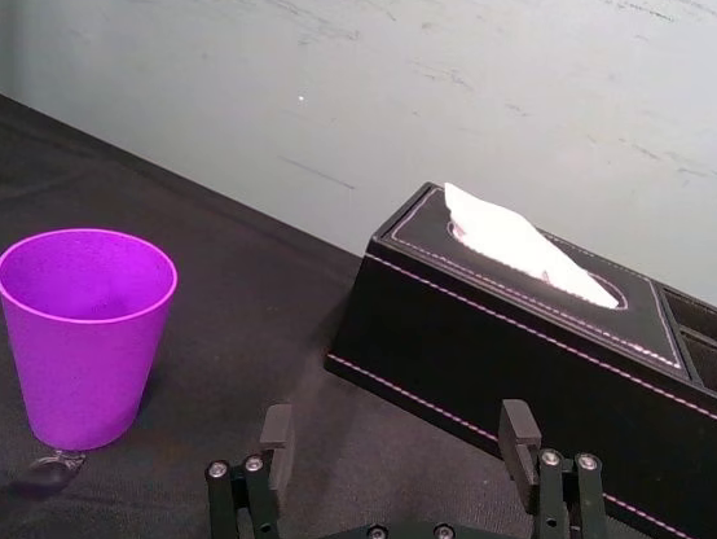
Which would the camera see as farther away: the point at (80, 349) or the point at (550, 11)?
The point at (550, 11).

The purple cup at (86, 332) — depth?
179 millimetres.

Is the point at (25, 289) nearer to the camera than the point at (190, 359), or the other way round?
The point at (25, 289).

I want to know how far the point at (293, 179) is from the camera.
730 millimetres.

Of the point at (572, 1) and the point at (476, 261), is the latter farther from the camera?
No.

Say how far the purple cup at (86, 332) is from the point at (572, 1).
567 millimetres.

